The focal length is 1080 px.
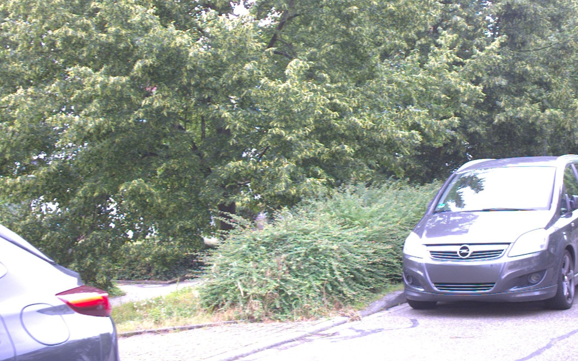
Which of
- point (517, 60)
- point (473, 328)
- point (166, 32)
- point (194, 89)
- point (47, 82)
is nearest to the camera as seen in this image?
point (473, 328)

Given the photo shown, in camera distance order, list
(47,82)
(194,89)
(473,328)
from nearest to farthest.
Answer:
(473,328)
(194,89)
(47,82)

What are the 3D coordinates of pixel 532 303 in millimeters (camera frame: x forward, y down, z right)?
(10692, 1213, 2409)

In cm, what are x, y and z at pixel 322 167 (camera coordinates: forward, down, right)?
(1551, -19, 49)

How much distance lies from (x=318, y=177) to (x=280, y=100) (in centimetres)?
124

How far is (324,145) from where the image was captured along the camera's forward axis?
14663 mm

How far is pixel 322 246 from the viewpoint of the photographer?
11.9 meters

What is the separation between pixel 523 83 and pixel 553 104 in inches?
31.9

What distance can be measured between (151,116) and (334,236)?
3.39 m

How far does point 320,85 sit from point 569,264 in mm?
5732

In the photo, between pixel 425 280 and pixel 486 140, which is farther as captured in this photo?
pixel 486 140

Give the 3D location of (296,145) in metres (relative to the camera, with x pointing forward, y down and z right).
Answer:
(14.37, -0.47, 0.10)

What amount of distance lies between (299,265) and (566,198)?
9.74 ft

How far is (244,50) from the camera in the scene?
46.7 ft

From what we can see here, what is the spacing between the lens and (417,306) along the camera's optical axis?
1176cm

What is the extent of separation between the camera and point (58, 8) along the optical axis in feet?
47.6

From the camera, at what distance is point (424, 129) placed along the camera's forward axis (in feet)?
58.2

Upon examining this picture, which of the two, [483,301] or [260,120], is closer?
[483,301]

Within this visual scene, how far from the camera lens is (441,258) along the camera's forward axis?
10923 mm

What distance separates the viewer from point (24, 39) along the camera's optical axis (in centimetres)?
1519

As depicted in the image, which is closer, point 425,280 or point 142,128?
point 425,280

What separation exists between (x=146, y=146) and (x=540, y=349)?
25.4 ft

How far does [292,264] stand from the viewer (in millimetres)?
11782
